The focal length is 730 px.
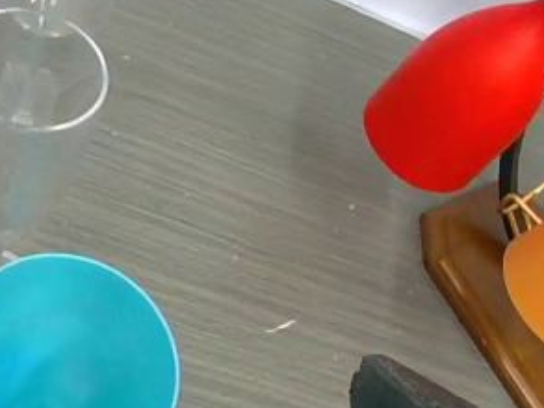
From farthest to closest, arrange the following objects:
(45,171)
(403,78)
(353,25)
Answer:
(353,25) → (403,78) → (45,171)

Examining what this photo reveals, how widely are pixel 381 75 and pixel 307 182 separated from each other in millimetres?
148

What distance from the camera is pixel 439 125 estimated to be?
0.422 metres

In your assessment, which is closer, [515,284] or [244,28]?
[515,284]

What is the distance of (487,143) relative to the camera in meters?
0.421

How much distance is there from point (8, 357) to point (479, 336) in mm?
355

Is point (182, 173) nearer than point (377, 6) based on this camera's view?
Yes

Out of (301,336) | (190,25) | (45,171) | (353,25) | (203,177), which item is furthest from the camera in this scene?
(353,25)

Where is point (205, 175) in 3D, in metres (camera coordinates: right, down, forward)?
(-0.048, -0.020, 0.522)

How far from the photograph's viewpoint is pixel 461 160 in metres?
0.432

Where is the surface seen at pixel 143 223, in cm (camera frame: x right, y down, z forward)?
(-8.6, 1.3, 48.1)

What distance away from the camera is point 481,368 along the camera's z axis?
0.537 m

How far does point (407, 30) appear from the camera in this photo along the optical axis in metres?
0.700

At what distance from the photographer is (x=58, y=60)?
0.872 ft

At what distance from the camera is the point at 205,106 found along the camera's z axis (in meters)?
0.554

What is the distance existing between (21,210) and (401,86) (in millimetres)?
242

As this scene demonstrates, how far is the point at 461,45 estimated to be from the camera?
416 mm

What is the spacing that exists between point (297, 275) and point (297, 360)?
0.207 ft

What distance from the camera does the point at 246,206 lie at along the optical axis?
0.522 m

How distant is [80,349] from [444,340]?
309 millimetres

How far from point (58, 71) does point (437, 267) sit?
364 millimetres

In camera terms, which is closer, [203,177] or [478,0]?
[203,177]

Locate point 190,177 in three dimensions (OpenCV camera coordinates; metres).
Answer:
(-0.058, -0.019, 0.515)
